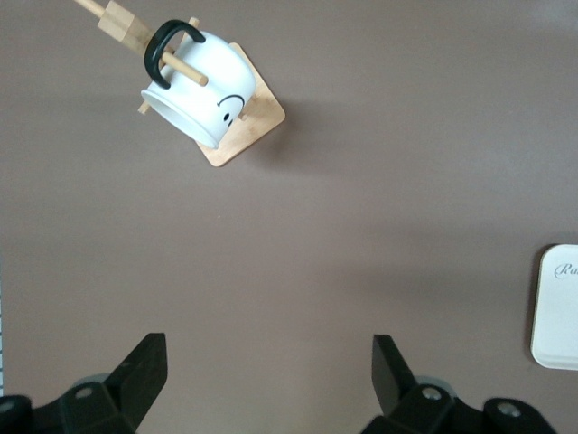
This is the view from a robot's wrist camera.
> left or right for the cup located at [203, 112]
From what I can see, left.
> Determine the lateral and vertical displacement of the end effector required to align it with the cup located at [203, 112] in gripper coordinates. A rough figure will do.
Go 8 centimetres left and 15 centimetres up.
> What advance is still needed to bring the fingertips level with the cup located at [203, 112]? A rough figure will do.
About 19 centimetres.
